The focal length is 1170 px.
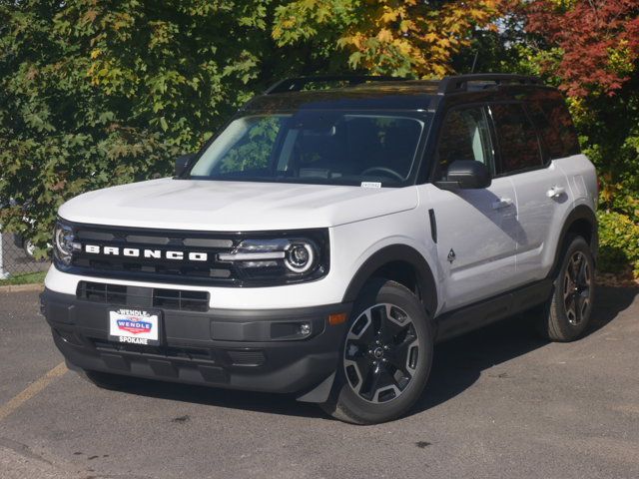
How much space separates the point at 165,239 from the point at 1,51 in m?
6.65

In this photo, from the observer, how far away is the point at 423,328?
21.6 feet

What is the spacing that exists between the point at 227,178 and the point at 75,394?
1.63 meters

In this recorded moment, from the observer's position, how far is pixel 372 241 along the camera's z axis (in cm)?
625

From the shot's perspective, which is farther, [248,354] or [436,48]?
[436,48]

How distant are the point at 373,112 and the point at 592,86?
4.43 m

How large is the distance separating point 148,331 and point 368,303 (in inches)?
46.4

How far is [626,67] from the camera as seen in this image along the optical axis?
10.4m

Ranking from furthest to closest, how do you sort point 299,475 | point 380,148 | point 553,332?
1. point 553,332
2. point 380,148
3. point 299,475

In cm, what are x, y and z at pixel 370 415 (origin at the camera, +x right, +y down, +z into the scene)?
(28, 95, 632)

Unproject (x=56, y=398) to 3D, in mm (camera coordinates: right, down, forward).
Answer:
(-1571, 951, 6984)

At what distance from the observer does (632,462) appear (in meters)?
5.67

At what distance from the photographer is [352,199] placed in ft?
20.7

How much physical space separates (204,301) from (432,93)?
2.22 meters

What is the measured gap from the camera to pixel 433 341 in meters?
6.89

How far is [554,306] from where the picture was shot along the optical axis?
8.38m

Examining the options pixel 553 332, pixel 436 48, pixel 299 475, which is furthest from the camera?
pixel 436 48

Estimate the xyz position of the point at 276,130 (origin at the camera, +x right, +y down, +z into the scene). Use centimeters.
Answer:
(-28, -71, 763)

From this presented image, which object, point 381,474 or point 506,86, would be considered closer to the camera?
point 381,474

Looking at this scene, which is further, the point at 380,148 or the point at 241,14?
the point at 241,14

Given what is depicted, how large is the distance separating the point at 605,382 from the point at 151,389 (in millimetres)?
2827

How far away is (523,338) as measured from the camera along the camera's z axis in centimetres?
884

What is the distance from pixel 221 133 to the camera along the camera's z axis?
7.91 meters
